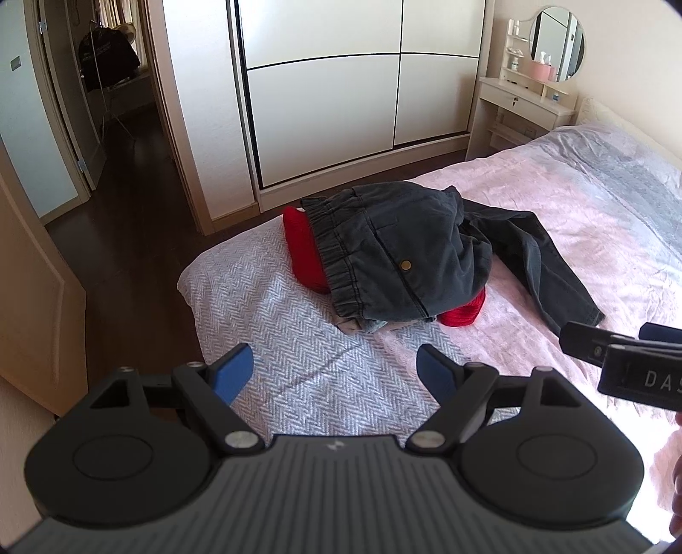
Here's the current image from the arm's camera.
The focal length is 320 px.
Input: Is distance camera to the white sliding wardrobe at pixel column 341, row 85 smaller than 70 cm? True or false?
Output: False.
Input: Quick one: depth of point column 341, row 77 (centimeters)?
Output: Approximately 141.0 cm.
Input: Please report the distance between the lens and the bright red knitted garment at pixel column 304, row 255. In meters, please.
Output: Approximately 0.590 m.
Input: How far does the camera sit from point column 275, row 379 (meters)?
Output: Approximately 0.438 m.
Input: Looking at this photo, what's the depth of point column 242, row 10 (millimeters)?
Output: Approximately 948 mm.
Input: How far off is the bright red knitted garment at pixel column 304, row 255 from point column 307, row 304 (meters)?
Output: Approximately 0.095 m.
